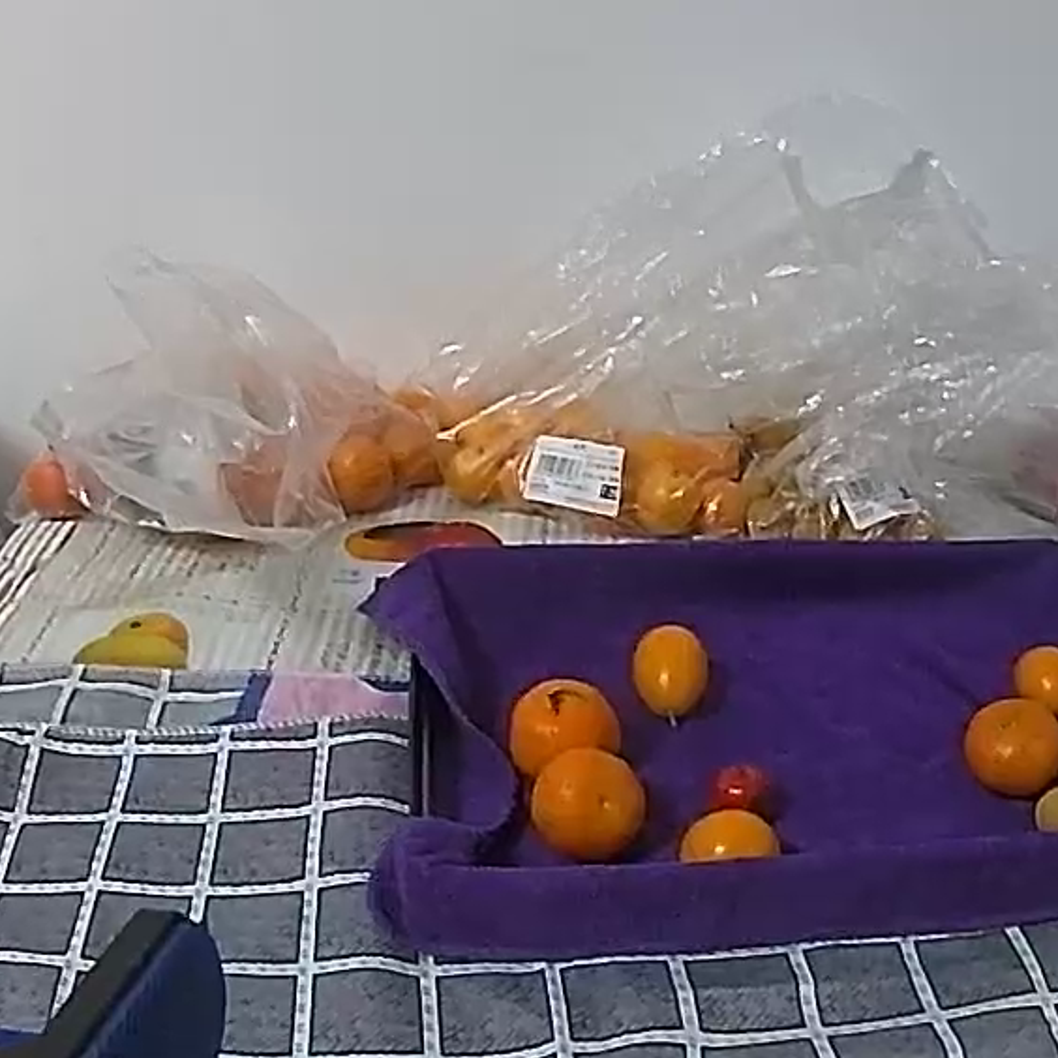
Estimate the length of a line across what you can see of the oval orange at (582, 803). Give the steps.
Physical span: about 4.1 cm
Endpoints: (529, 803), (644, 803)
Apparent span = 644 - 529 = 115 px
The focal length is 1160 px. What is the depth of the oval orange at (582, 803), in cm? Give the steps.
Distance = focal length * physical span / apparent span = 1160 * 4.1 / 115 = 41.4 cm
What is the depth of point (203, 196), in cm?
61.0
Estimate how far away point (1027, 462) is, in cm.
59.8
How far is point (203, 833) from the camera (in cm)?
40.9
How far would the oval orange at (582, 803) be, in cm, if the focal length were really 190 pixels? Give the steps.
Distance = focal length * physical span / apparent span = 190 * 4.1 / 115 = 6.8 cm
